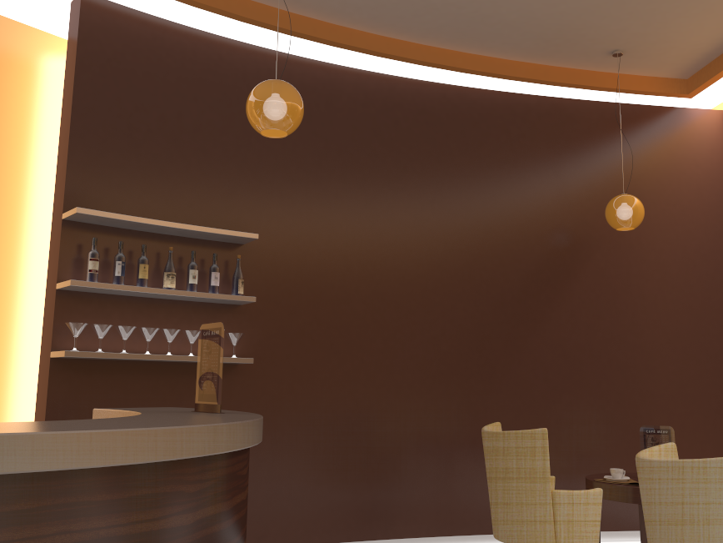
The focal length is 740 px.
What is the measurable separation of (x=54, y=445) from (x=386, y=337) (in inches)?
158

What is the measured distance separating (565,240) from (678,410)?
5.67 feet

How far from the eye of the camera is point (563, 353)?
6216 millimetres

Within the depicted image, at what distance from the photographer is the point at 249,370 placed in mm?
5299

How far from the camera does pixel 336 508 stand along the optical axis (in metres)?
5.47

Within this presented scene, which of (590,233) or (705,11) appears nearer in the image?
(705,11)

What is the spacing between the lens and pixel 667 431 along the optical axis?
4.73m

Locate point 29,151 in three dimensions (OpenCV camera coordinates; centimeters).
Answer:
(-240, -87, 532)

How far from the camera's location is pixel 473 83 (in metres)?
6.50

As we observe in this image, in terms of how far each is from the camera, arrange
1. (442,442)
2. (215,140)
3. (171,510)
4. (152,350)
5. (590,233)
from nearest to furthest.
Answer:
(171,510) < (152,350) < (215,140) < (442,442) < (590,233)

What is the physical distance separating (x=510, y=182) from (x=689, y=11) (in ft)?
6.10

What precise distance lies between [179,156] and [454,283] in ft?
7.88

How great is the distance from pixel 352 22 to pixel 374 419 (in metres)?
3.06

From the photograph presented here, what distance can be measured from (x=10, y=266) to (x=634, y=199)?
4.67 metres

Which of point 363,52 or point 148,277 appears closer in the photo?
point 148,277

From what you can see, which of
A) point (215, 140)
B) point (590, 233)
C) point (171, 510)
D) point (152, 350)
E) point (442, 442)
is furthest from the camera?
point (590, 233)

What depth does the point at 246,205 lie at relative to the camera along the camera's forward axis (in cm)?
545

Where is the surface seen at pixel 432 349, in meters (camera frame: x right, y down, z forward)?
(0.57, 0.63, 5.93)

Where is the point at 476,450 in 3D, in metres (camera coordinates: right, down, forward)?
(0.91, 1.43, 5.91)

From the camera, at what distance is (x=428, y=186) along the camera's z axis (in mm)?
6122

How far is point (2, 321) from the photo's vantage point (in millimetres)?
5071

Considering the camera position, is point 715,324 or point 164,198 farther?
point 715,324

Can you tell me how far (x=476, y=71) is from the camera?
20.3 ft
